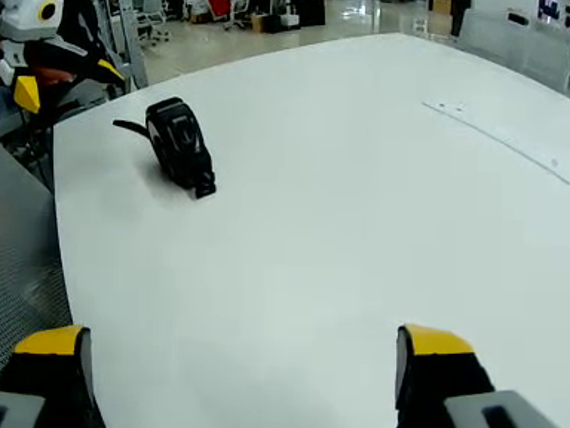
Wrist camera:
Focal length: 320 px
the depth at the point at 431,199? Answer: 30.4 cm
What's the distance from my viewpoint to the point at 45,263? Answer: 25.1 cm
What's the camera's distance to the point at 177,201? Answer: 31.0 cm
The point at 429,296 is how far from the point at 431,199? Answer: 11.9 cm
